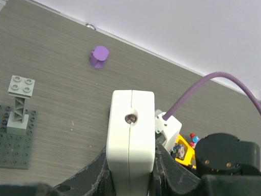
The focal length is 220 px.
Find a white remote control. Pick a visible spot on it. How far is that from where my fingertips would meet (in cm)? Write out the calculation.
Where the fingertips would meet: pixel (134, 147), depth ≈ 14.9 cm
White remote control: pixel (131, 145), depth ≈ 8.8 cm
Ahead = object depth − fingertip depth = 8.8 − 14.9 = -6.1 cm
Right of the fingertips ≈ 0.0 cm
Down from the fingertips ≈ -0.8 cm
Total distance = √(ahead² + right² + down²) = √((-6.1)² + 0.0² + (-0.8)²) = 6.2 cm
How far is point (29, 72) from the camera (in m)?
0.516
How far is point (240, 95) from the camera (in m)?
0.937
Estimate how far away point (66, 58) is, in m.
0.592
